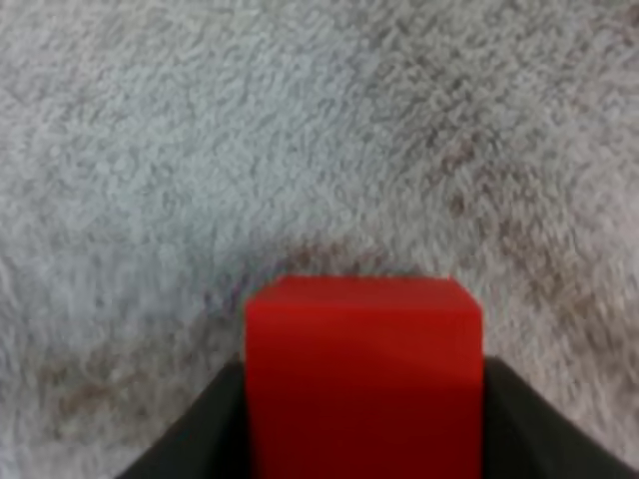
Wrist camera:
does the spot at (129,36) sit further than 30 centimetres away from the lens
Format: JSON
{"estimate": false}
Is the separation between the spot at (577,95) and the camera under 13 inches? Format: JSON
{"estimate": true}
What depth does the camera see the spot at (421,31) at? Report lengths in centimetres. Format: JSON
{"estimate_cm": 13.9}
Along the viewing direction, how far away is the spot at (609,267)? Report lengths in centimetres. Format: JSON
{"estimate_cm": 14.5}
